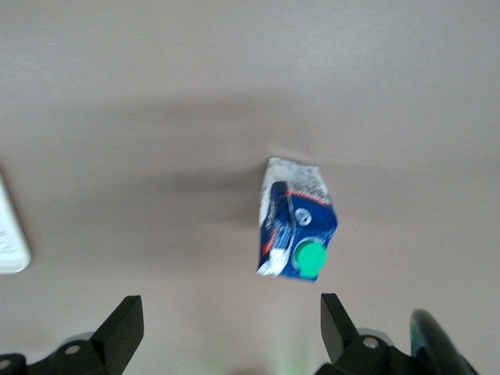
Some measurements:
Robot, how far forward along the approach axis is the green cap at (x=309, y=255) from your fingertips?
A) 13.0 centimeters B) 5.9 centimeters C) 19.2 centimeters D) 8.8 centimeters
A)
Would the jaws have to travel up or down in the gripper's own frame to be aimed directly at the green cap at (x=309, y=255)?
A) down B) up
A)
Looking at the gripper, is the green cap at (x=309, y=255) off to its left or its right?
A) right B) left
A)
